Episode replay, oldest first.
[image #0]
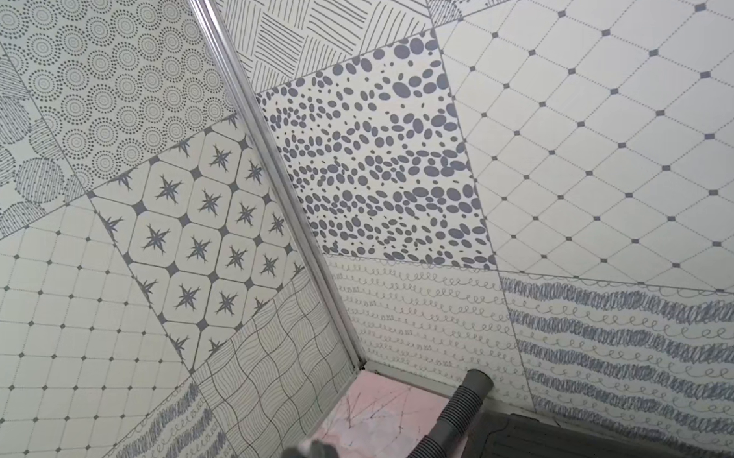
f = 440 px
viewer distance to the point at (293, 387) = 91.3 centimetres.
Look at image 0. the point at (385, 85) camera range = 62.6 centimetres.
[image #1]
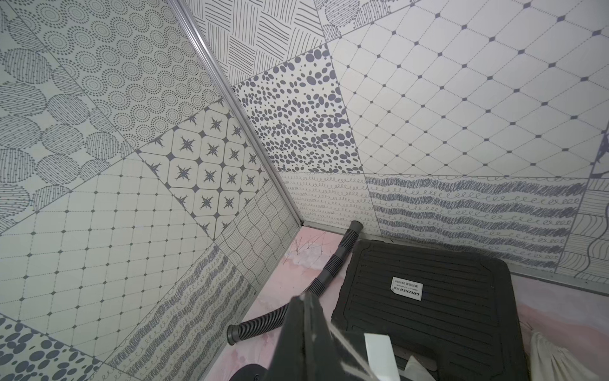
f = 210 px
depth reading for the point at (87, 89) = 46.8 centimetres.
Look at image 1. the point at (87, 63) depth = 46.7 centimetres.
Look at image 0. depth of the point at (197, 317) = 73.5 centimetres.
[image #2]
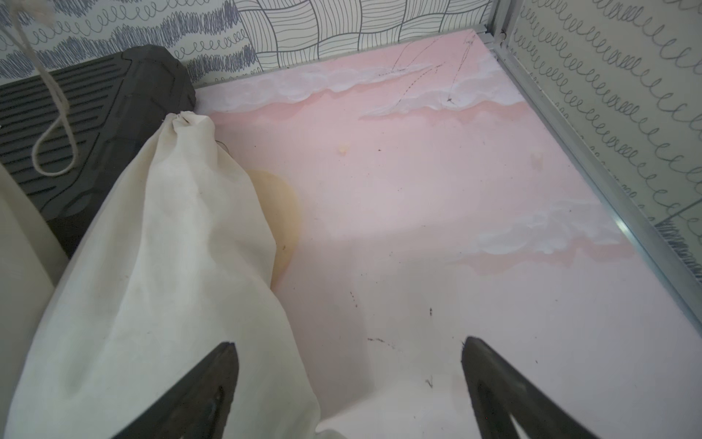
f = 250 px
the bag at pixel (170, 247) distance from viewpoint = 12.9 centimetres.
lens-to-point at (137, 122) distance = 24.4 centimetres.
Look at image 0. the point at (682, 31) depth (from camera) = 42.6 centimetres.
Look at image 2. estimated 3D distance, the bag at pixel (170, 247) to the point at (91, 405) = 6.8 centimetres.
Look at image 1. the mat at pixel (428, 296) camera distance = 49.9 centimetres.
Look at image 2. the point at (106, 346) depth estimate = 11.0 centimetres.
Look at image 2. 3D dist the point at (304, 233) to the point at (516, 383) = 19.5 centimetres.
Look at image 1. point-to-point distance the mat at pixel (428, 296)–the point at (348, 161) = 37.5 centimetres.
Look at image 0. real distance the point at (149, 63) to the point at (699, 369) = 85.1 centimetres.
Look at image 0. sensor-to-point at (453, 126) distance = 59.9 centimetres.
